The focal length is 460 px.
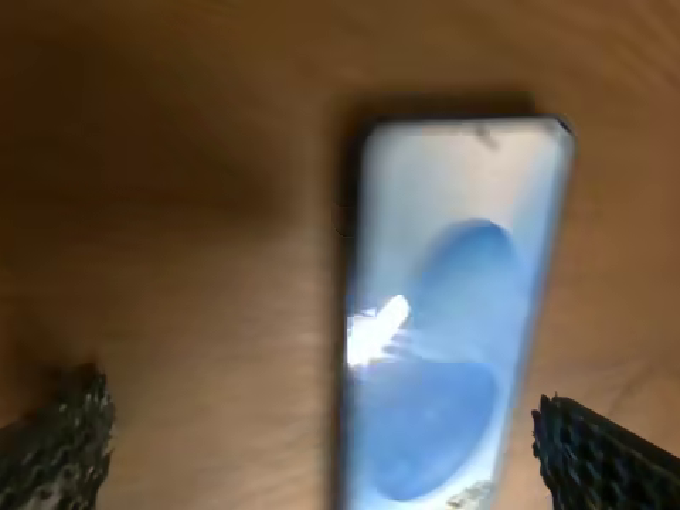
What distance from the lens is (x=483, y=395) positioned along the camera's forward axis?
0.551 ft

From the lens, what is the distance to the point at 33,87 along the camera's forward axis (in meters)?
0.07

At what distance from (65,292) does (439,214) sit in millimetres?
91

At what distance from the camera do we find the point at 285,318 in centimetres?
11.9

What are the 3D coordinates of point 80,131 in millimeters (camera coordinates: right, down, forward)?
(-47, -22, 81)

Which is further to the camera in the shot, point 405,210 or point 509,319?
point 509,319

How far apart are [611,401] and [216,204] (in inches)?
10.19

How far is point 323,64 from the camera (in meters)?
0.10

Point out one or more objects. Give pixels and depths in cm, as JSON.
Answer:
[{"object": "phone", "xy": [454, 312], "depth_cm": 14.3}]

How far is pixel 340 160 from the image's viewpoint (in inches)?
4.43

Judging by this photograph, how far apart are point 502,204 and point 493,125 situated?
0.02m

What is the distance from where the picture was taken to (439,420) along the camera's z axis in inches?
6.26

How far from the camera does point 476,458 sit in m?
0.18

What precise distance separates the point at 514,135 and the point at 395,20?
0.155 feet

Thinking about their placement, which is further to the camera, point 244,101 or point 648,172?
point 648,172

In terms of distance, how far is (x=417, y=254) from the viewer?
12.7cm

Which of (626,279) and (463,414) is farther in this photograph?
(626,279)

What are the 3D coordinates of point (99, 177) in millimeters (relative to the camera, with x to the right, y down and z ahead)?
(-45, -14, 85)
